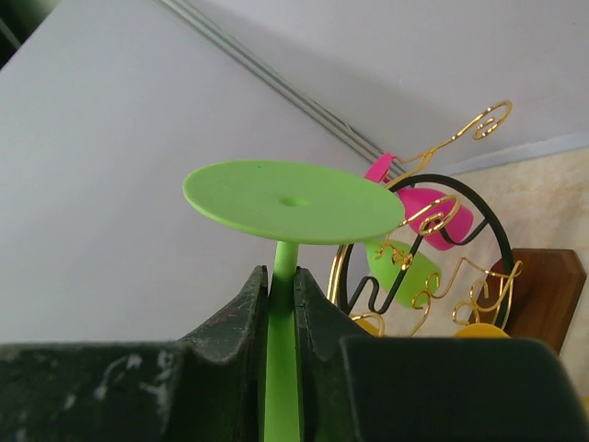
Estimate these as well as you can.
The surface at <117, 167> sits 80.0 centimeters from the camera.
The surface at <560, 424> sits 3.0 centimeters from the camera.
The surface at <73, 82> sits 77.7 centimeters from the camera.
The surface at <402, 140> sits 88.9 centimeters from the camera.
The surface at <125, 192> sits 80.4 centimeters from the camera.
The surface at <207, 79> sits 86.6 centimeters from the camera.
